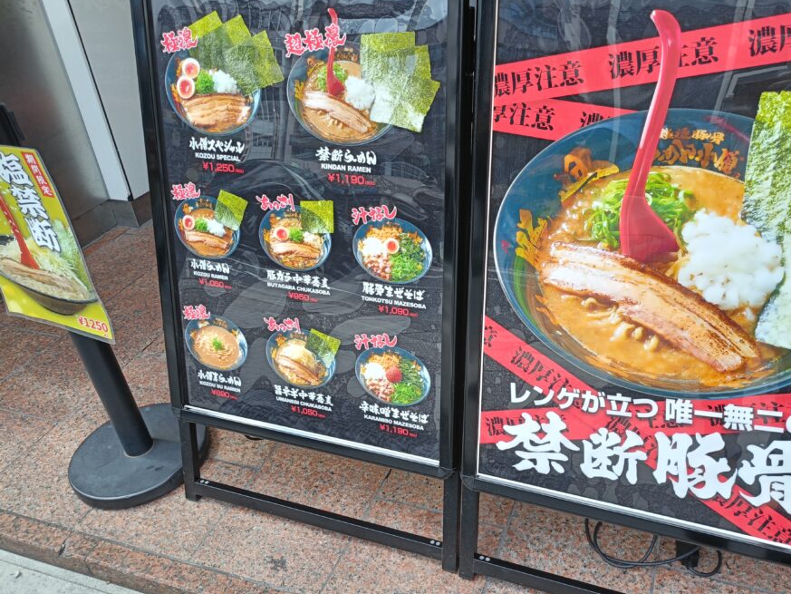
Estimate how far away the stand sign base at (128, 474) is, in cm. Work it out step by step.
Endpoints: (68, 465), (182, 465)
True size ~ 27.3 cm
Size in the image = 182 - 68 = 114 px
Focal length ~ 670 px
Distance = focal length * true size / size in the image = 670 * 27.3 / 114 = 160.4 cm
